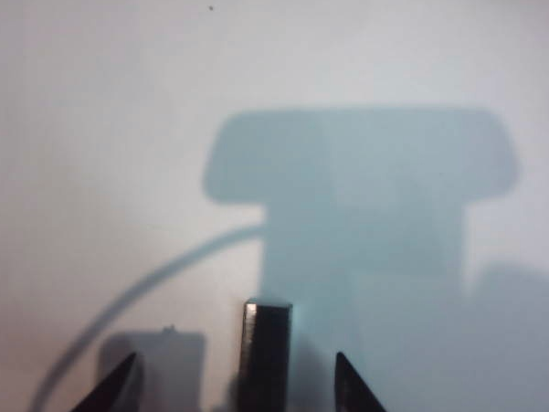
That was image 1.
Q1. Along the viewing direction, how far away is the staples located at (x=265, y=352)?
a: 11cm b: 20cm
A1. a

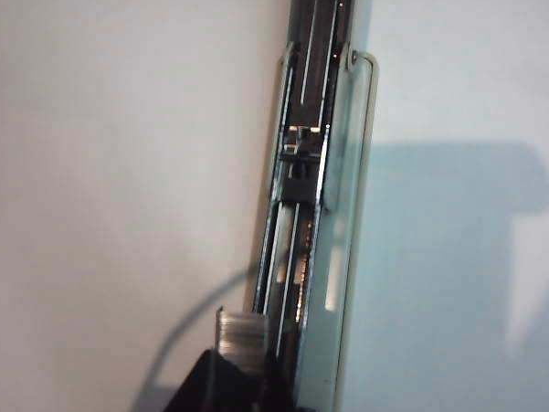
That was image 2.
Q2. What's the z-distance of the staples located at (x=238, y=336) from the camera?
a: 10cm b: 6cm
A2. a

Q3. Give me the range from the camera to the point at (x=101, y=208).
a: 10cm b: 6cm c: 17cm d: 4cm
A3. c

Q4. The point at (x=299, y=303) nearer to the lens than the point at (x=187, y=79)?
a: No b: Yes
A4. b

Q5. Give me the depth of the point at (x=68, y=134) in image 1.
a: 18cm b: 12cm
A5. b

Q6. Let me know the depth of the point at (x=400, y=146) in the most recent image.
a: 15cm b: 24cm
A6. a

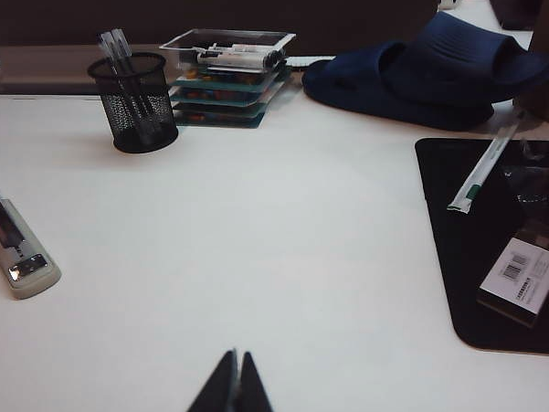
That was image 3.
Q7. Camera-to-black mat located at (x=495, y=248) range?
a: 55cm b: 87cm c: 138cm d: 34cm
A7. d

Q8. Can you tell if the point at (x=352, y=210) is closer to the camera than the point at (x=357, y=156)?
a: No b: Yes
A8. b

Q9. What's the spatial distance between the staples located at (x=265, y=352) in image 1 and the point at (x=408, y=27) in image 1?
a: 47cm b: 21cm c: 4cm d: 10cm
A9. d

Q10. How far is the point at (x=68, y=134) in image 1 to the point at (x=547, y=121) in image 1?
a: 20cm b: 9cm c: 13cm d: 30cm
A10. c

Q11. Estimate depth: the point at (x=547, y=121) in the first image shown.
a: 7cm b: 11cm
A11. b

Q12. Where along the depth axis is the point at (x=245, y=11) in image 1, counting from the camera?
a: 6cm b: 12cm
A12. b

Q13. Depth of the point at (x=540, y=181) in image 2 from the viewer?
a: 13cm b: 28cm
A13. a

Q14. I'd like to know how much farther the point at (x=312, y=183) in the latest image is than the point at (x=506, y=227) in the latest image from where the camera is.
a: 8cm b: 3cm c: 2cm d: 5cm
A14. a

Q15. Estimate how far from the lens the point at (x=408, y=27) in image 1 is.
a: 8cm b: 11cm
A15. b

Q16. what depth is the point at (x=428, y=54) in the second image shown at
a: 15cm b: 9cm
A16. a

